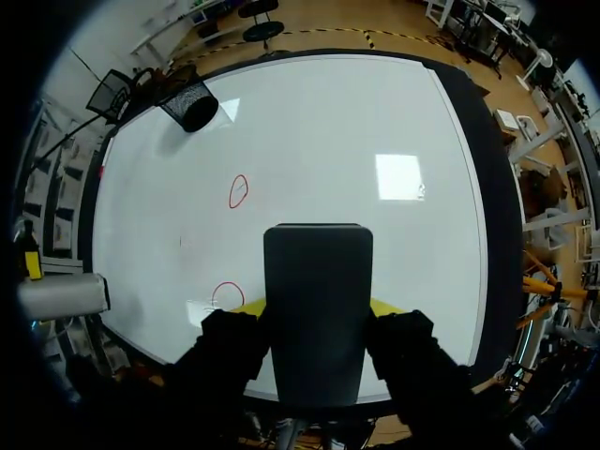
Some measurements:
Estimate the camera's range to the point at (306, 129). Measure in cm.
25.3

Estimate the camera's range to the point at (381, 156). Measure in cm.
23.8

Estimate the camera's range to the point at (342, 101). Measure in cm.
25.5

Estimate the camera's range to the point at (377, 119). Measure in cm.
24.6

Estimate the camera's range to the point at (367, 233). Measure in cm.
9.2

Estimate the camera's range to the point at (321, 70). Measure in cm.
27.0

Calculate the distance from the point at (306, 129) to the point at (225, 309). Measure in cm.
27.1

